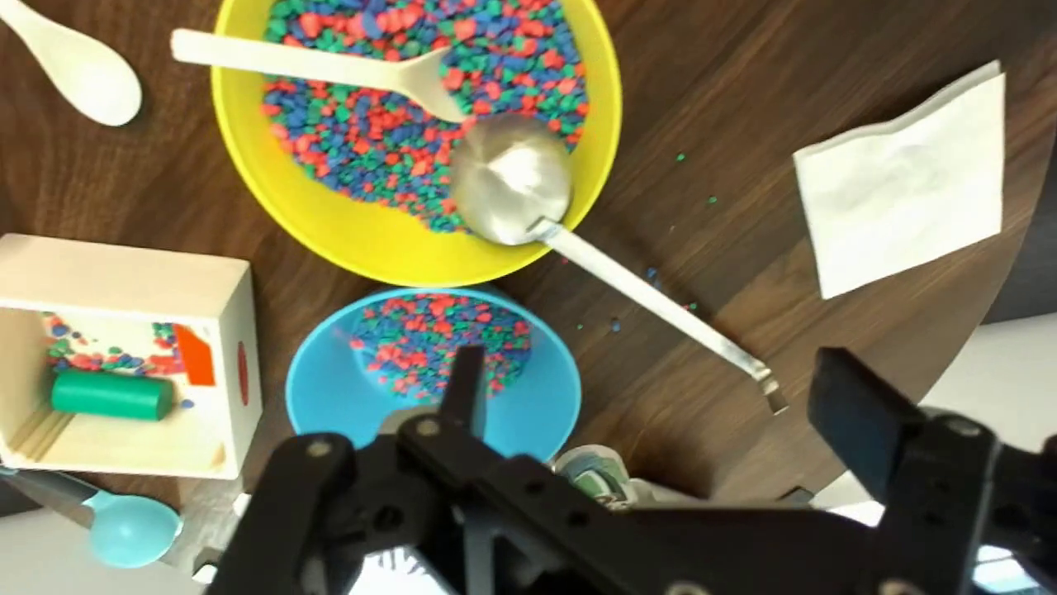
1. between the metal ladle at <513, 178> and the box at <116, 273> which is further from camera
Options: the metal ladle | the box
the box
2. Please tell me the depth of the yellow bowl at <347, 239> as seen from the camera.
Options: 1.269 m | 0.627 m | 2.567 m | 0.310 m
0.310 m
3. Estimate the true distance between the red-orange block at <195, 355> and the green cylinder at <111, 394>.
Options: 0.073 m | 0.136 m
0.073 m
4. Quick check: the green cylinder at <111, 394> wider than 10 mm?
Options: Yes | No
Yes
